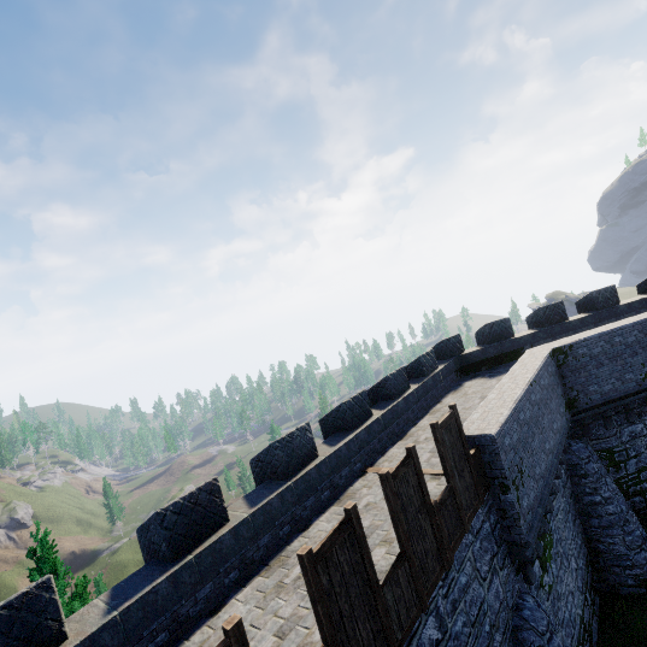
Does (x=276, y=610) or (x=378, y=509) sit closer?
(x=276, y=610)

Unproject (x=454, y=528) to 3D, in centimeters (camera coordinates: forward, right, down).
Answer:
(725, 246, 384)

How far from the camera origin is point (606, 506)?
45.7 feet

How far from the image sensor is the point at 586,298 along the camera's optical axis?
20208mm

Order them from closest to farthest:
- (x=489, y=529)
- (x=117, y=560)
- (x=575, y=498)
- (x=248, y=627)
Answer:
(x=248, y=627) → (x=489, y=529) → (x=575, y=498) → (x=117, y=560)

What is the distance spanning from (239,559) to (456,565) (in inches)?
164

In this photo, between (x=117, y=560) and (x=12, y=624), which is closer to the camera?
(x=12, y=624)

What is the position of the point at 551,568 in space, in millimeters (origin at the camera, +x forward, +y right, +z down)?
(10908, 6405, 6892)

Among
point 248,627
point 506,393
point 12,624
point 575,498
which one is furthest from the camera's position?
point 575,498

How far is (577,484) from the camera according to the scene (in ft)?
47.3

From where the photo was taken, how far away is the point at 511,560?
8.99 m

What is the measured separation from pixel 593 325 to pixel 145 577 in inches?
838

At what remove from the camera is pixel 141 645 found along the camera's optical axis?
20.2 feet

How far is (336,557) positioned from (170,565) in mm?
3850

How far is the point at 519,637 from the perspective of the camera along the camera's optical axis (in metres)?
8.16

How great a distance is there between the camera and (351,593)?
194 inches

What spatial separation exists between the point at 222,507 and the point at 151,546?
141 centimetres

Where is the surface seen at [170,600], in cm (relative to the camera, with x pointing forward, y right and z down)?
(660, -260, 473)

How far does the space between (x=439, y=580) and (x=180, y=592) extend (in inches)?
175

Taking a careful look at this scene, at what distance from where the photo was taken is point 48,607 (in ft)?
18.5

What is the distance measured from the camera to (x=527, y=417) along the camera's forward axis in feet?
34.9

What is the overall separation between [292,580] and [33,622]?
4.00 meters

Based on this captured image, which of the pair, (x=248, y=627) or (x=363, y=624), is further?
(x=248, y=627)
